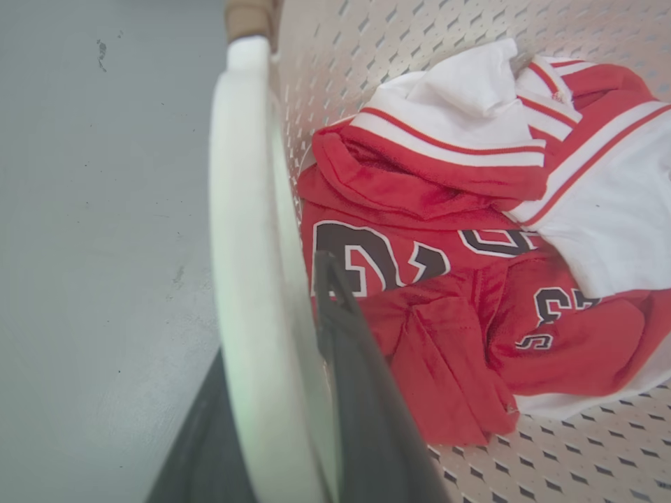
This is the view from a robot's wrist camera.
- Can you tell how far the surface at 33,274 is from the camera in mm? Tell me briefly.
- 218 millimeters or so.
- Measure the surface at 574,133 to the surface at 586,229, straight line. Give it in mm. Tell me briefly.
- Looks like 57 millimeters.
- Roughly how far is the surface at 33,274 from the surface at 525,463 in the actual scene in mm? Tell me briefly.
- Somewhere around 323 millimeters.
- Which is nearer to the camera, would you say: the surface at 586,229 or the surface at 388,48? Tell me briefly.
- I'd say the surface at 388,48.
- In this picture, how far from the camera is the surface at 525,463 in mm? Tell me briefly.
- About 183 millimeters.
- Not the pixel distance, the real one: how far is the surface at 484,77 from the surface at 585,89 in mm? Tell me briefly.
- Just about 78 millimeters.
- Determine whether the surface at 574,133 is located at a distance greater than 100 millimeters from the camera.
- Yep
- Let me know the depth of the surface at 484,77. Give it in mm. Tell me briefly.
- Somewhere near 192 millimeters.
